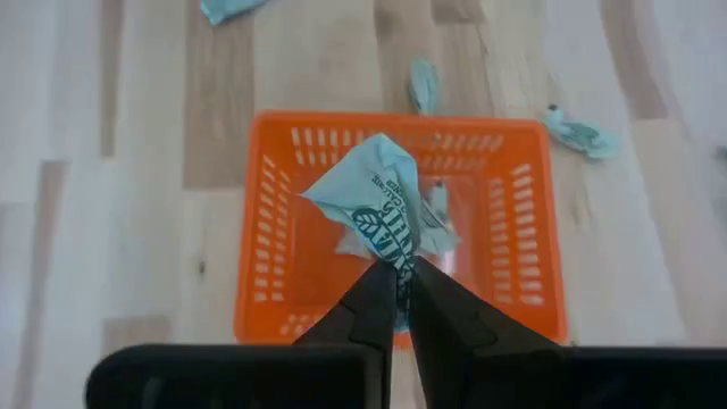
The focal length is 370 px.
front-most of the orange bin at 273,283, the blue wrapper at 423,83 ... orange bin
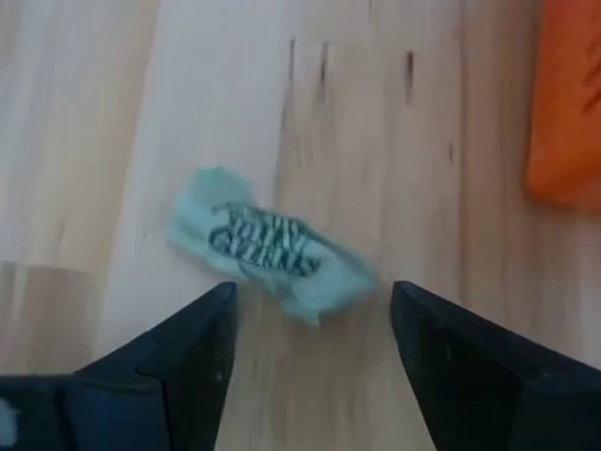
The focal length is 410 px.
front-most of point 205,382, point 80,291 ... point 205,382
